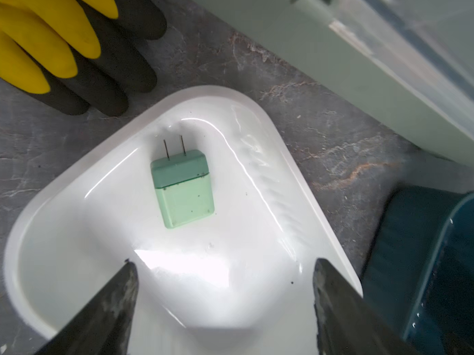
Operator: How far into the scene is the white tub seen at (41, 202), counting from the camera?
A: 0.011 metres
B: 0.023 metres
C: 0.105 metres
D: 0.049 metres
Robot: C
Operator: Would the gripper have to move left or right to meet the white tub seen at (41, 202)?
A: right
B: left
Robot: B
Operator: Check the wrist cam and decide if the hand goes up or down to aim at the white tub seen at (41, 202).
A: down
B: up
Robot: B
